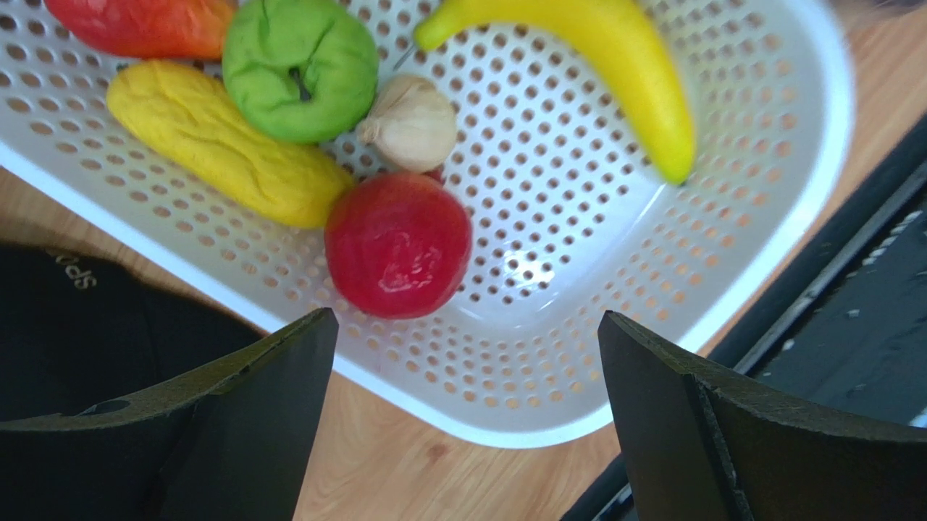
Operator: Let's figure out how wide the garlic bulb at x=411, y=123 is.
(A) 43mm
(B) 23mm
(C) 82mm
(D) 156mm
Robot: (A)
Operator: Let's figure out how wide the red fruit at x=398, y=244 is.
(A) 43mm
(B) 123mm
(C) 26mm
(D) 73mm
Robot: (D)
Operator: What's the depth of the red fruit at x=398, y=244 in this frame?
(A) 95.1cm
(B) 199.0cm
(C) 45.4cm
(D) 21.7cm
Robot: (D)
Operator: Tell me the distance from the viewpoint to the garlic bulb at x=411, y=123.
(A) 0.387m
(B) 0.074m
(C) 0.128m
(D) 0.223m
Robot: (D)
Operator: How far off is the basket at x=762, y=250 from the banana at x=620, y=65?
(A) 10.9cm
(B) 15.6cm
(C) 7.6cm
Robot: (A)
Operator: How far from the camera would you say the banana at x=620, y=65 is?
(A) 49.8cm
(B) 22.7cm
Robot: (B)
